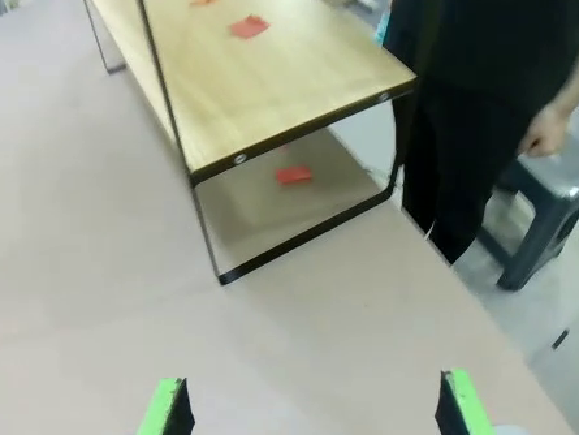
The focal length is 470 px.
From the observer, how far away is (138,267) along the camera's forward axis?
462 mm

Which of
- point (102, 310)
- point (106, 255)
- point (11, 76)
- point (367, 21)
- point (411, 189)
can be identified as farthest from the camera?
point (367, 21)

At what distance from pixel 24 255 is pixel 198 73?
29.3 cm

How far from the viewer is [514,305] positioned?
134.5 cm

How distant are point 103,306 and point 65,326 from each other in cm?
4.5

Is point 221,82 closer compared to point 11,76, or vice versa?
point 221,82

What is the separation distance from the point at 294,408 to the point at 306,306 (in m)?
0.10

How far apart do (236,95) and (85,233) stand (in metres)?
0.25

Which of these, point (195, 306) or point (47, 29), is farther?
point (47, 29)

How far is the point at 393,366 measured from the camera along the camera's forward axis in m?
0.40

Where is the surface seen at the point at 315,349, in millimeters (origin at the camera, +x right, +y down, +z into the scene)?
(24, 119, 412)

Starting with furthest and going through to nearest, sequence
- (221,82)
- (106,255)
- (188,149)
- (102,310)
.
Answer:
(106,255) → (102,310) → (221,82) → (188,149)

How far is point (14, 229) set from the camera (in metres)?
0.49

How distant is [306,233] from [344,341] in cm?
11.9

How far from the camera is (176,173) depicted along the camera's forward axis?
1.736ft

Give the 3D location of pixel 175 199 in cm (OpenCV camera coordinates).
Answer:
(-12.7, -2.0, 50.9)

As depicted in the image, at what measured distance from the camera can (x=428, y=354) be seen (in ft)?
1.33

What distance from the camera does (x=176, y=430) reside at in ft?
0.39

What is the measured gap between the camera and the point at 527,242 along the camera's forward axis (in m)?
1.18

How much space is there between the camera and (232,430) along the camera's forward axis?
371 mm

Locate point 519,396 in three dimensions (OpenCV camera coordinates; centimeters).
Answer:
(21.7, 16.5, 38.0)

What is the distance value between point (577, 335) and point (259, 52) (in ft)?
4.59

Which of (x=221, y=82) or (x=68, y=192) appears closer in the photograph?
(x=221, y=82)
